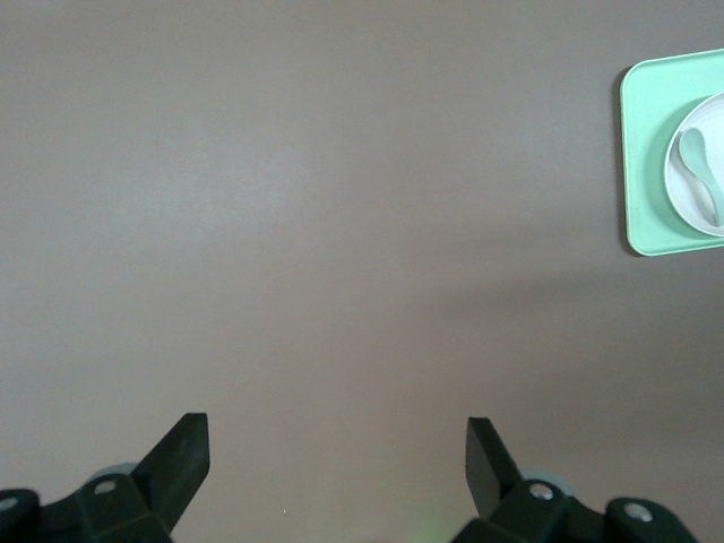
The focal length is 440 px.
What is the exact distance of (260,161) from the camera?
615 millimetres

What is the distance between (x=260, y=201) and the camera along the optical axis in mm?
624

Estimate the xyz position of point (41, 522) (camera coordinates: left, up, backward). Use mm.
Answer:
(73, -55, -98)

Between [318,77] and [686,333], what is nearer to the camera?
[318,77]

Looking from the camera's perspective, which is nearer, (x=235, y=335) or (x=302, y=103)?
(x=302, y=103)

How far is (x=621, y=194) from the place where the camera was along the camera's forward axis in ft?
2.037

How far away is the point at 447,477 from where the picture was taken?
2.258 feet

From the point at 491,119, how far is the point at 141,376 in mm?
637

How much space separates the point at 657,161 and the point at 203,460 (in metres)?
0.693

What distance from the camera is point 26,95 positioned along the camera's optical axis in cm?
60.1

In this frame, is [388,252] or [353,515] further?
[353,515]

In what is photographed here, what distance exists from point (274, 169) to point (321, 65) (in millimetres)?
155

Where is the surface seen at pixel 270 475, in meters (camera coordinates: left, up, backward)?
(0.149, -0.315, -0.688)

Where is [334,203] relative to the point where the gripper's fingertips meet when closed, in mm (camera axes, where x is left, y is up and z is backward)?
(34, 166, -460)

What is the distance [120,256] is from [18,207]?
0.158m

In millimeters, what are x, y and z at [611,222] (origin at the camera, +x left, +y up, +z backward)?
(-354, 78, -627)

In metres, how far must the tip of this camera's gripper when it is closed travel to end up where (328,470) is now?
0.578

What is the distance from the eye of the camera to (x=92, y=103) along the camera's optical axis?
60.3 centimetres

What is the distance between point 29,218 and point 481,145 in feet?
2.147

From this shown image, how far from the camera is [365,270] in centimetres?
63.9

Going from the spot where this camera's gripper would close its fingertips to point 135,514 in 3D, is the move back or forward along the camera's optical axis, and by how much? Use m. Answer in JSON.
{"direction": "back", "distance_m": 0.073}

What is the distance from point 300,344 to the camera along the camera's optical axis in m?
0.655

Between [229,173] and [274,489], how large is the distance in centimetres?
49.1

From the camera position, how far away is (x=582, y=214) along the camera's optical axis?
0.626 meters

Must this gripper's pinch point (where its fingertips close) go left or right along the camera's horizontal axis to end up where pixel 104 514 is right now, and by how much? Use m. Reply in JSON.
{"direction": "left", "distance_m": 0.046}
